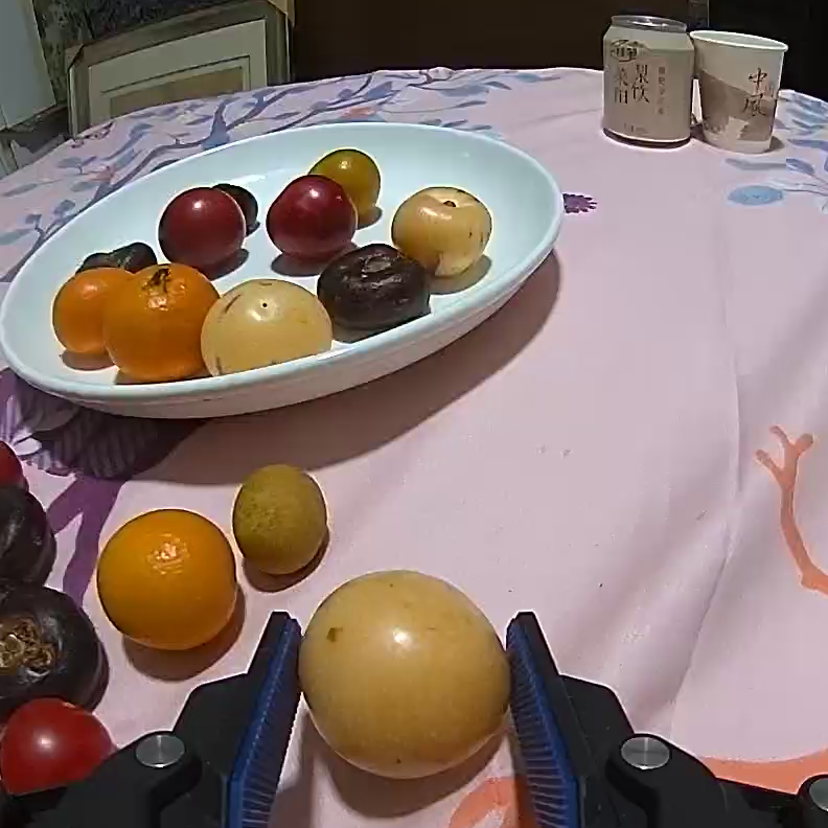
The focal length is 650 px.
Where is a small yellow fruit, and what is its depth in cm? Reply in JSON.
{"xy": [276, 507], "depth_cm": 16.1}
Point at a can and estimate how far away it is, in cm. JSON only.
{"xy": [648, 50], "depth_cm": 33.6}
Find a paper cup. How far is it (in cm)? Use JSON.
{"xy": [741, 69], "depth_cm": 32.8}
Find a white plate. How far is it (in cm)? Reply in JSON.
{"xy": [415, 154], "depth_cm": 33.0}
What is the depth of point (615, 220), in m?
0.302
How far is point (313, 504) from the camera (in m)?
0.166
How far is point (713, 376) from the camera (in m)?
0.204
